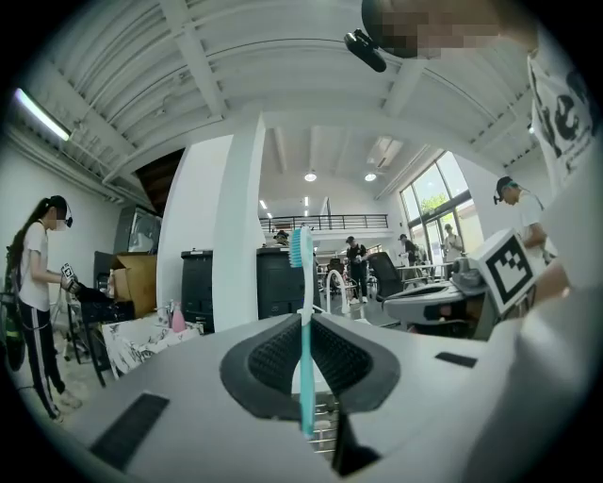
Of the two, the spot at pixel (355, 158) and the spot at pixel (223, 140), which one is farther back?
The spot at pixel (355, 158)
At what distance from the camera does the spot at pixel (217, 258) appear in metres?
~0.78 m
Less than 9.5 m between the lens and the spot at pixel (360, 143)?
Yep
